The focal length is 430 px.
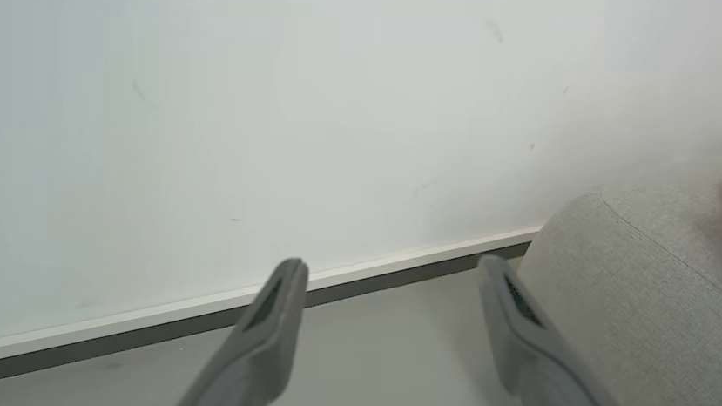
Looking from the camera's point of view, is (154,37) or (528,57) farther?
(528,57)

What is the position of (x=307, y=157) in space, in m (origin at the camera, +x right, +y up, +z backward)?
(-0.070, 0.060, -0.576)

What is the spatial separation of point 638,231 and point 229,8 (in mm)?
473

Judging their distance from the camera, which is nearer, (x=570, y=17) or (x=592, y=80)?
(x=570, y=17)

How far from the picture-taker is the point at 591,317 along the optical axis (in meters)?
0.432

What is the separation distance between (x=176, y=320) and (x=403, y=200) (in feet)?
1.264

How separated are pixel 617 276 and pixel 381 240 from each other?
37.2cm

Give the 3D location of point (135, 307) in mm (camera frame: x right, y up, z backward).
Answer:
(-318, -147, -600)

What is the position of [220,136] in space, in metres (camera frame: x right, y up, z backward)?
(-0.165, 0.078, -0.520)

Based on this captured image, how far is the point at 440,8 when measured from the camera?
53.3 cm

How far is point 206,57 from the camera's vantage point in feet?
1.546

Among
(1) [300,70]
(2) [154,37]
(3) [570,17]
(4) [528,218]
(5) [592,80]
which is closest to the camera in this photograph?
(2) [154,37]

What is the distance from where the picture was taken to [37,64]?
41.9 centimetres

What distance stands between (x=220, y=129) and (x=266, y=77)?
0.266 ft

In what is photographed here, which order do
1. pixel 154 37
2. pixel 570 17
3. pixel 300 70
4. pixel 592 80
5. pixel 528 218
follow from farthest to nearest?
1. pixel 528 218
2. pixel 592 80
3. pixel 570 17
4. pixel 300 70
5. pixel 154 37

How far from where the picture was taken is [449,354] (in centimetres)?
65.7

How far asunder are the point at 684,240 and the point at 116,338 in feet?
2.349

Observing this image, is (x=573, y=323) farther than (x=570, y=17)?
No

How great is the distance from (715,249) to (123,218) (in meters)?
0.635

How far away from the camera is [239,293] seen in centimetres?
64.5

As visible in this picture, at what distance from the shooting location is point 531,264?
527 millimetres

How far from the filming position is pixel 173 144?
0.505m

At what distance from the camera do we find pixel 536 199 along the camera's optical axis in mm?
798
